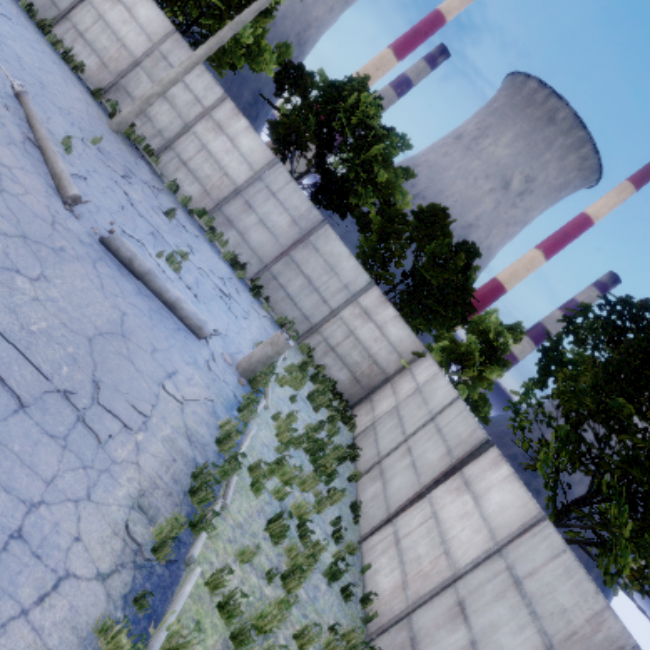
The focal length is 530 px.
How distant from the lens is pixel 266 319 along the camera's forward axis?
18787mm

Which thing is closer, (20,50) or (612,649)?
(612,649)

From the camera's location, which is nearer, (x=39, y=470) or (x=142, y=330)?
(x=39, y=470)

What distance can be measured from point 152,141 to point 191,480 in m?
15.0

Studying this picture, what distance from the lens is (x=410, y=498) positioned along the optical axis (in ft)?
40.2

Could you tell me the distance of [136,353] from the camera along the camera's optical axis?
9121mm

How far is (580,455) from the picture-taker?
40.4 ft

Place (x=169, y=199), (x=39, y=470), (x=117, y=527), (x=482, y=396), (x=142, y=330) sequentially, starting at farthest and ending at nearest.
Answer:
(x=482, y=396), (x=169, y=199), (x=142, y=330), (x=117, y=527), (x=39, y=470)

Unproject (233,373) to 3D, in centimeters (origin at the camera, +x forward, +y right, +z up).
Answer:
(1249, -211, -105)

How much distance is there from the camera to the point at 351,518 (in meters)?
13.0

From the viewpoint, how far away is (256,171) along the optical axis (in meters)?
19.3

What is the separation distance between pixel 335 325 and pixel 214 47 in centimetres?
1052

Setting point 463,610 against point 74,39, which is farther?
point 74,39

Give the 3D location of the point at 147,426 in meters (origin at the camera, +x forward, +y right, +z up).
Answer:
(8.01, -2.59, -1.45)

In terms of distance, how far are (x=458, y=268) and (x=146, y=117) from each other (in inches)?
533

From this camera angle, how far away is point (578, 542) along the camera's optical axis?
12594 millimetres

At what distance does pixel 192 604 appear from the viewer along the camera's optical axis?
6.48 metres

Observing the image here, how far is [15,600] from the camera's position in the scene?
4657mm

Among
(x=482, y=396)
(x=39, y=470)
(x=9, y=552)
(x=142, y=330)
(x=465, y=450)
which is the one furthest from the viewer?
(x=482, y=396)

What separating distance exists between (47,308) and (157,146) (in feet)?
43.9

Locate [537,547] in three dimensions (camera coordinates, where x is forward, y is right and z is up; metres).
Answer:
(8.65, 3.33, -3.43)

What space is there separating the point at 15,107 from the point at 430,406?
1288 centimetres

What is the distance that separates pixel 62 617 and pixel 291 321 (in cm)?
1530
